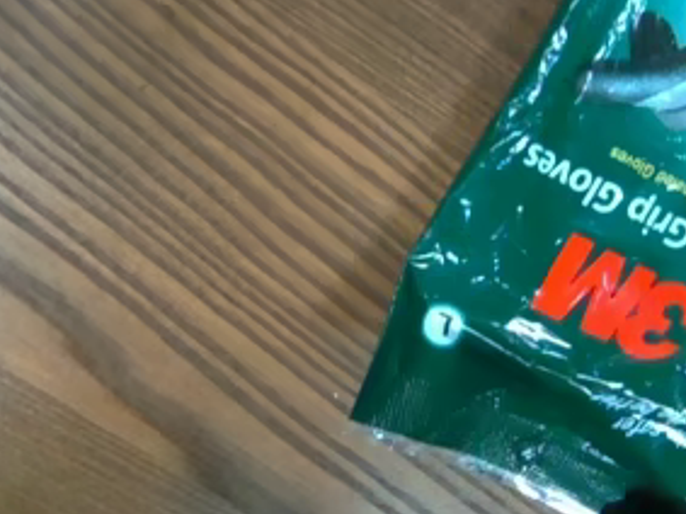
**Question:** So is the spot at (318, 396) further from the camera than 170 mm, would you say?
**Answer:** yep

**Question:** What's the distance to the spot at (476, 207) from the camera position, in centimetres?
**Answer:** 26.5

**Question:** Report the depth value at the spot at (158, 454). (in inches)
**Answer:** 11.3

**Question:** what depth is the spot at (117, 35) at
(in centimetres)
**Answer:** 24.1

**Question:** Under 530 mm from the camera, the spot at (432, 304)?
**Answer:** yep

